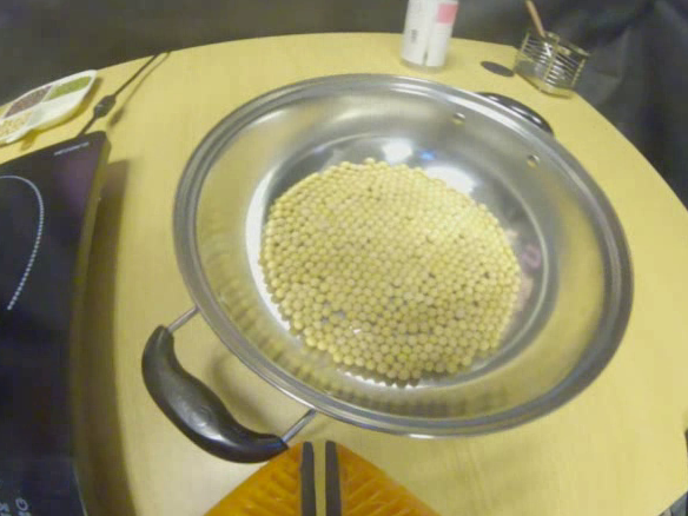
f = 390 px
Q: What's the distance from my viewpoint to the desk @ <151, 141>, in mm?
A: 330 mm
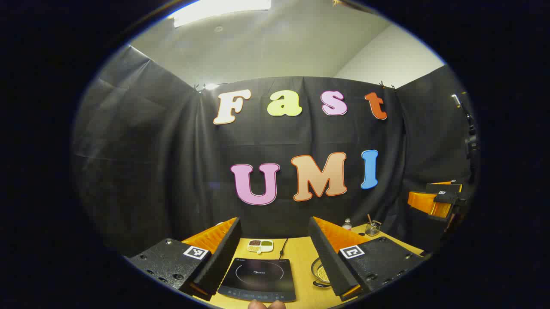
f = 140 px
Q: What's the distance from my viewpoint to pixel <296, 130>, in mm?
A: 813 mm
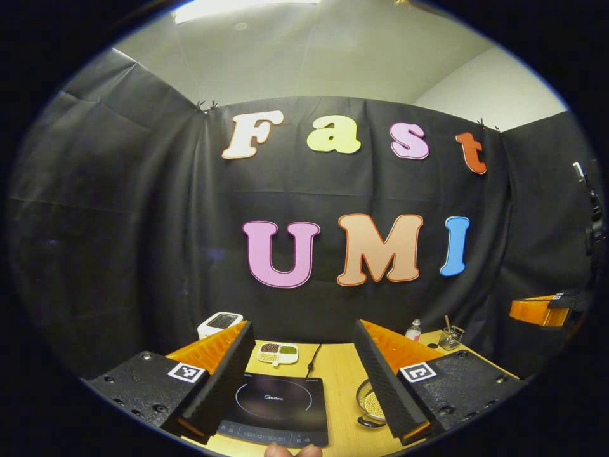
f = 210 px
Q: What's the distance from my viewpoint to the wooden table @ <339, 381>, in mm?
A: 470 mm
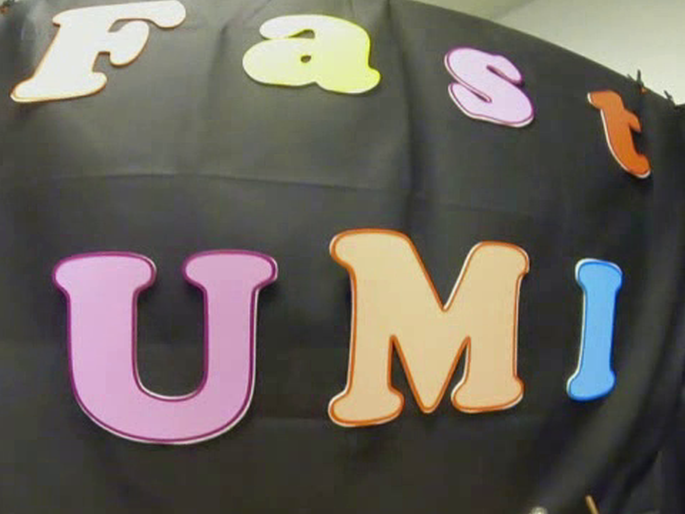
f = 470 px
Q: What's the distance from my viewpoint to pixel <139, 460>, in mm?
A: 511 mm
